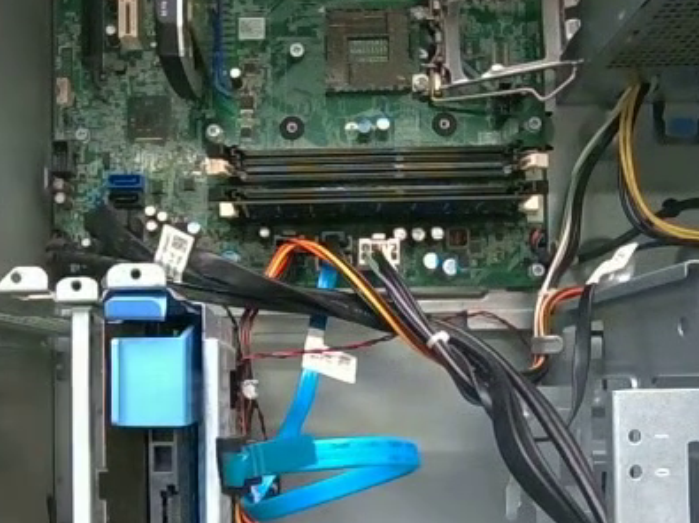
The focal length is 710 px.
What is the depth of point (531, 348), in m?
0.324
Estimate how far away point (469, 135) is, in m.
0.345
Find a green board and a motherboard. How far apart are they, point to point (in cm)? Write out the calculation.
Green board: pixel (289, 9), depth ~ 35.0 cm
Motherboard: pixel (248, 103), depth ~ 34.7 cm
Difference in the image plane ~ 5.2 cm
Depth difference = 35.0 - 34.7 = 0.3 cm
Distance = sqrt(difference in the image plane**2 + depth difference**2) = sqrt(5.2**2 + 0.3**2) = 5.2 cm
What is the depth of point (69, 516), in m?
0.362
